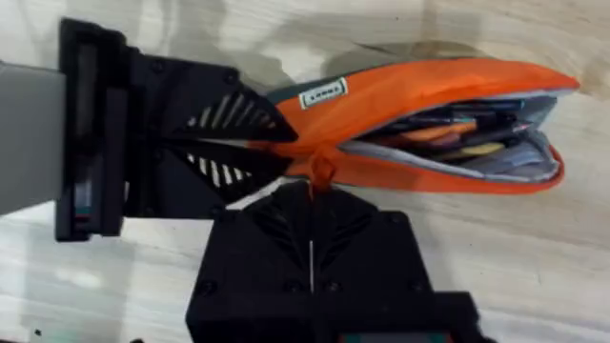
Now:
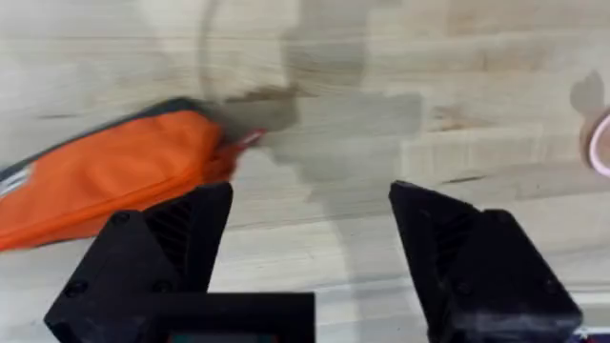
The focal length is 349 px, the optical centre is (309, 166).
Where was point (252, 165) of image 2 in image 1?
hidden
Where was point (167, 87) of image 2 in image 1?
[495, 50]
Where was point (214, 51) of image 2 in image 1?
[561, 28]
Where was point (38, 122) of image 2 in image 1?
[352, 48]
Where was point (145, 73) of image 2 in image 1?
[481, 30]
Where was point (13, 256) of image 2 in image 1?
hidden
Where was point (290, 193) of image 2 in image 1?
[554, 202]
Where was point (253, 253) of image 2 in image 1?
[482, 256]
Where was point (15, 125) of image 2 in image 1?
[328, 44]
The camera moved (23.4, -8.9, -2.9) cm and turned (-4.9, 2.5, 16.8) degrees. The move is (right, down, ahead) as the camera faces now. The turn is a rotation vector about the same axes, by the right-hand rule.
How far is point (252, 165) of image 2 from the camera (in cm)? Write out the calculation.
Same point in image 1: hidden, so can't triangulate
Depth by eye ≈ 35.2 cm
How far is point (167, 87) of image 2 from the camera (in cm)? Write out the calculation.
Same point in image 1: (495, 50)
Lens distortion: small
Corrected for the turn = (495, 50) rotated by (4.9, -2.5, -16.8) degrees = (437, -29)
Disparity in x = 437 − 167 = 270 px
Pixels from centre = 437 − 309 = 128 px
Depth = (focal length × move right − pixels from centre × move ahead) / disparity = (349 × 23.4 − 128 × (-2.9)) / 270 = (8166.6 − (-371.2)) / 270 = 8537.8 / 270 = 31.6 cm
